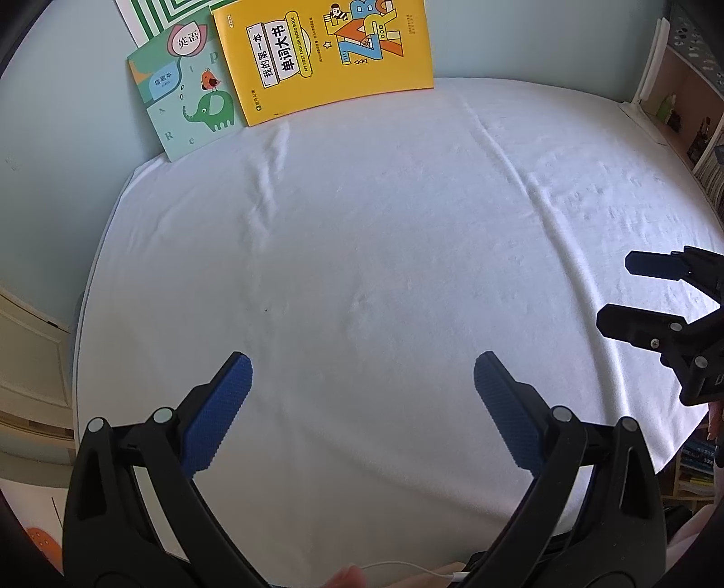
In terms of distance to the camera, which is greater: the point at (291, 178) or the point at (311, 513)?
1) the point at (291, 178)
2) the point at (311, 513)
1) the point at (291, 178)
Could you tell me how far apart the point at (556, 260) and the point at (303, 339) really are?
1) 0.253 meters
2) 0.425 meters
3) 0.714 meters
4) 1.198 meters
1) 0.253 meters
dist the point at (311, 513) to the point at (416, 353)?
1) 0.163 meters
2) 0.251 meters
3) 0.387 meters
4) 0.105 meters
1) 0.163 meters
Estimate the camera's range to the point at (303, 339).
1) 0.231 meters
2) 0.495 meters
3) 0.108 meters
1) 0.231 meters
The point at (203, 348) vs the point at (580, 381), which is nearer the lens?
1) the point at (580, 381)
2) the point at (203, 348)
1) the point at (580, 381)
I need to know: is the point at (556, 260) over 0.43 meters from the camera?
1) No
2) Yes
1) No
